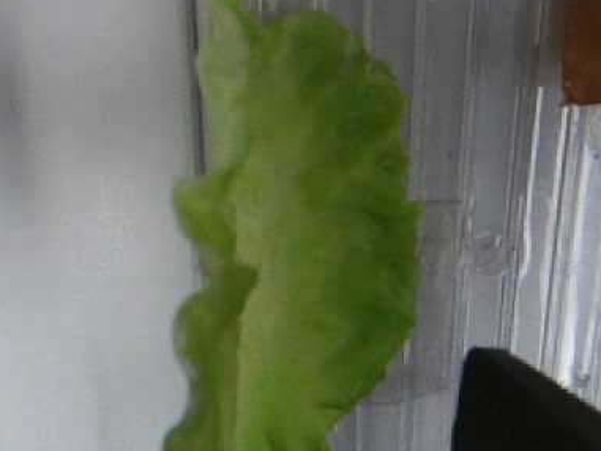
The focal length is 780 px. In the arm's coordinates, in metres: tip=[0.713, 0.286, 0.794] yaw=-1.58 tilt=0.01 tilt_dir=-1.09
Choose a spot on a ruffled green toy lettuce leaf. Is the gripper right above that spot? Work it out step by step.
Ruffled green toy lettuce leaf: at (302, 317)
Going straight down, the gripper lands at: (189, 245)
Error right in the image ≈ 0.024 m
Error up in the image ≈ -0.010 m
Image right, in the arm's axes = (cos(yaw), sin(yaw)) = (cos(-1.58), sin(-1.58)) = (-0.009, -1.000)
Image up, in the arm's axes = (-sin(yaw), cos(yaw)) = (1.000, -0.009)
Move = error right × image right + error up × image up = 0.024 × (-0.009, -1.000) + (-0.010) × (1.000, -0.009) = (-0.010, -0.024) m
Goal = tip + move = (0.713, 0.286) + (-0.010, -0.024) = (0.703, 0.262) m
Length of the move = √((-0.010)² + (-0.024)²) = 0.026 m
Lined up (within 0.02 m)? 0.026 ≥ 0.02, so no
